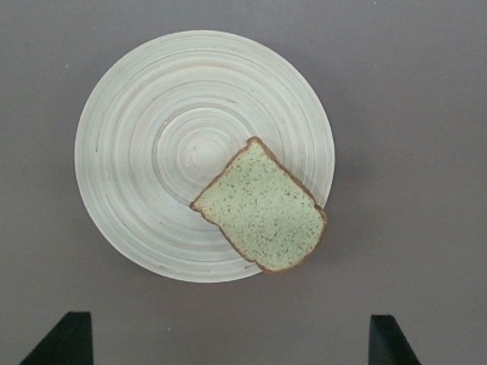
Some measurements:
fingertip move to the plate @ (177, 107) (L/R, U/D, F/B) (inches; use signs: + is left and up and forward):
3.6, 2.9, 15.8
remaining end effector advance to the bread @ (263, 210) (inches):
15.1
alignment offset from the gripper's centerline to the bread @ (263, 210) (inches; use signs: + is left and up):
-0.4, -1.8
